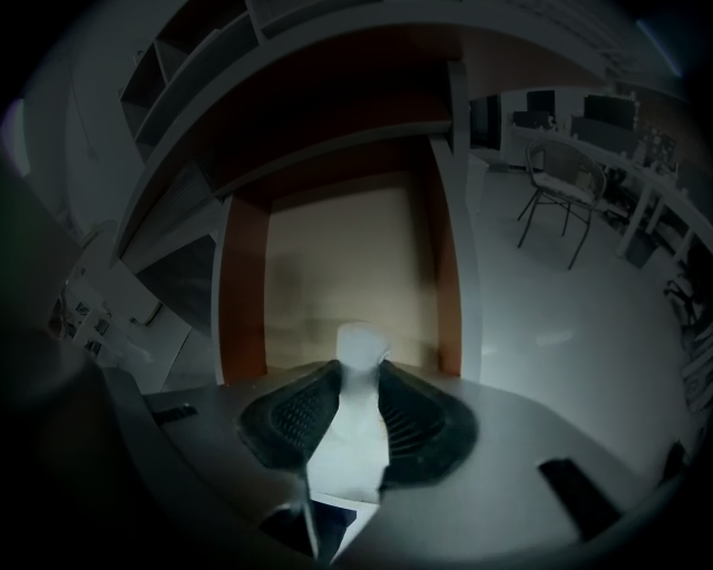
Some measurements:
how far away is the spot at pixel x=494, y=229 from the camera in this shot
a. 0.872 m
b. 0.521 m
a
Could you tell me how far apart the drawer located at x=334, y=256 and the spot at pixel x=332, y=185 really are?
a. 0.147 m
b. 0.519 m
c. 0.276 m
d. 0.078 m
d
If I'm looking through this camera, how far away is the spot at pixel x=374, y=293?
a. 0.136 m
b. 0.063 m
a
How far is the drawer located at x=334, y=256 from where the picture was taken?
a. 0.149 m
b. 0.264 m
a
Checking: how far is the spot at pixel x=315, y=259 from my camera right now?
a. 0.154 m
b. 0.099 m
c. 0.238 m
a
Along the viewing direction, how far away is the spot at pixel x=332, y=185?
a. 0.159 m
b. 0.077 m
a
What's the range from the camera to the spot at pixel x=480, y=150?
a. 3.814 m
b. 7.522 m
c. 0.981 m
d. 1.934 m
d
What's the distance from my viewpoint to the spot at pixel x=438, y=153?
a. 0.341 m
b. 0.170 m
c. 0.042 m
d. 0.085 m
d
